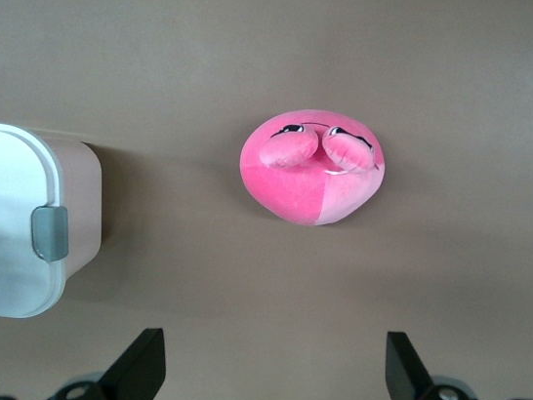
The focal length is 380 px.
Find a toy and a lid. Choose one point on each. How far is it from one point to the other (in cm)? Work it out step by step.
Toy: at (311, 163), depth ≈ 41.4 cm
Lid: at (26, 214), depth ≈ 43.0 cm
Difference in the image plane ≈ 33.2 cm
Depth difference = 43.0 − 41.4 = 1.6 cm
Total distance = √(difference in the image plane² + depth difference²) = √(33.2² + 1.6²) = 33.2 cm
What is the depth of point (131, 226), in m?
0.588
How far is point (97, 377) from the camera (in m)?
0.638
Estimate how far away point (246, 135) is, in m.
0.555
